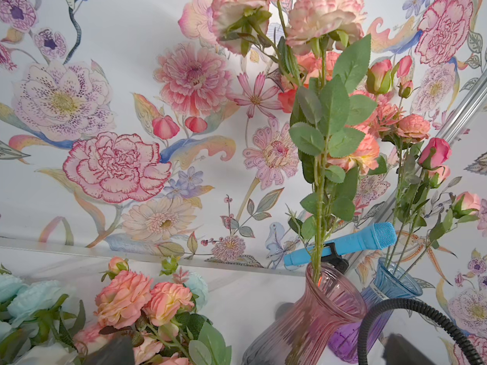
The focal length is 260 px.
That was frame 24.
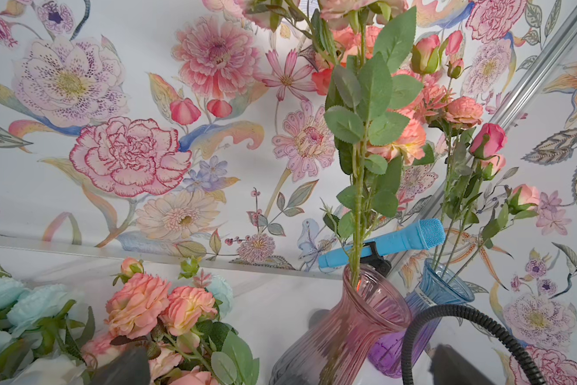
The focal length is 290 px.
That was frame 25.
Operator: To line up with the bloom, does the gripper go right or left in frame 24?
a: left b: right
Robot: a
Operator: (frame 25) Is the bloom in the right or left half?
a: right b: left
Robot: b
